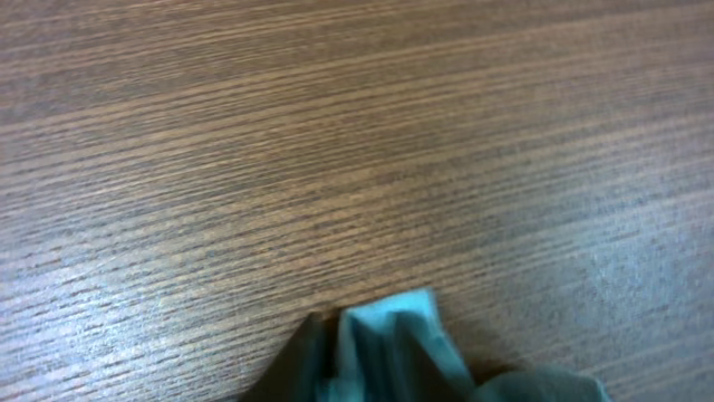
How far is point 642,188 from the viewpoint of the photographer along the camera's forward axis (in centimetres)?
11.8

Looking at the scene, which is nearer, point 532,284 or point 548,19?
point 532,284

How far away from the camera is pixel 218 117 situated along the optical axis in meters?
0.11

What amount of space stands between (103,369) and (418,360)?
0.275ft

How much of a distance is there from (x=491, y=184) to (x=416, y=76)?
4.3cm

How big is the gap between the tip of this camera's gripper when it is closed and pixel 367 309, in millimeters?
8

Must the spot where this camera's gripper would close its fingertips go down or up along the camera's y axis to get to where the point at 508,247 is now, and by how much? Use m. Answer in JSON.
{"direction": "up", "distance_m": 0.020}

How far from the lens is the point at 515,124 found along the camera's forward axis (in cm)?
11.9

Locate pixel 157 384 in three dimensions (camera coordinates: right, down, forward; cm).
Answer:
(-5.3, 4.8, 9.4)

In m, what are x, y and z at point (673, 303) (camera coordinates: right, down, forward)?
(0.097, 0.031, 0.110)

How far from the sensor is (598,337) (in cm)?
10.6

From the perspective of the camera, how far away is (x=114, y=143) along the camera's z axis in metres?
0.11

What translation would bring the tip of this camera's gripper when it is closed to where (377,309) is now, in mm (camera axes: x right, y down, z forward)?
(7, -3, 7)

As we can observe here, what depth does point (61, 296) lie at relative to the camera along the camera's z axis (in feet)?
0.32

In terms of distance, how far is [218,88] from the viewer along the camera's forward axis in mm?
114

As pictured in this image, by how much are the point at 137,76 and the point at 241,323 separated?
83mm

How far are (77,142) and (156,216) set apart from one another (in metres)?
0.03

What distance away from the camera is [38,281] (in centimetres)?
9.8

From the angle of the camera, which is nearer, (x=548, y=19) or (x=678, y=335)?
(x=678, y=335)

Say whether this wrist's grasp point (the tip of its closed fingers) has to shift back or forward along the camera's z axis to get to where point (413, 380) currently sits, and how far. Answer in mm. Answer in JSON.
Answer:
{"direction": "back", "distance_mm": 34}

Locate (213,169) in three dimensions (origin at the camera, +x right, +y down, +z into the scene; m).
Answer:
(-0.043, -0.010, 0.108)

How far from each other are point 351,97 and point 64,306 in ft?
0.33

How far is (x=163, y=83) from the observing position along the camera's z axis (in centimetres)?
11.3
